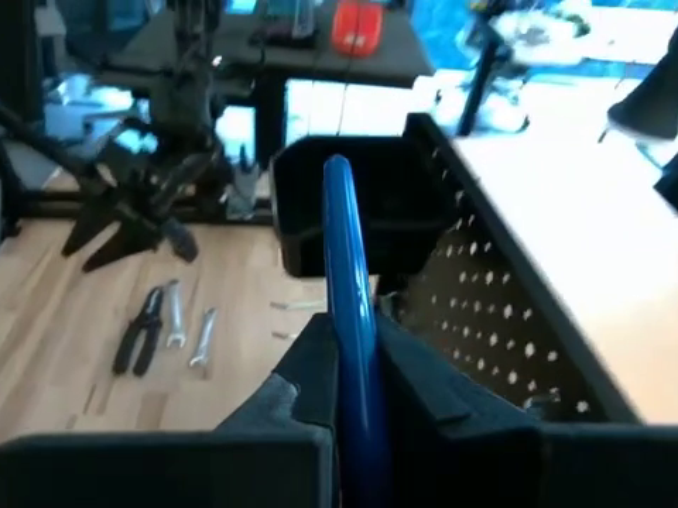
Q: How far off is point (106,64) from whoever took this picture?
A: Point (106,64) sits about 104.8 centimeters away.
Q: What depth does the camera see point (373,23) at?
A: It's 105.7 centimeters away.
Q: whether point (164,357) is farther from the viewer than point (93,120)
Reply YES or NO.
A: NO
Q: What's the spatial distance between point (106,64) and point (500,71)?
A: About 232.7 centimeters.
